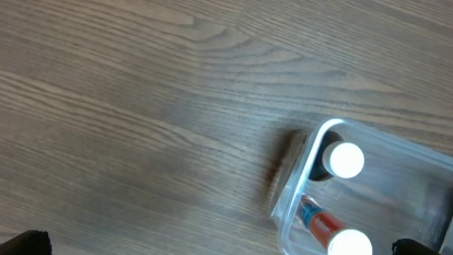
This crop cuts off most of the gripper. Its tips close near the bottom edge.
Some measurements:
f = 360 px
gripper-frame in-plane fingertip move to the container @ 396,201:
Right: 21.0 cm and down: 19.3 cm
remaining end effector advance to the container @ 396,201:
26.6 cm
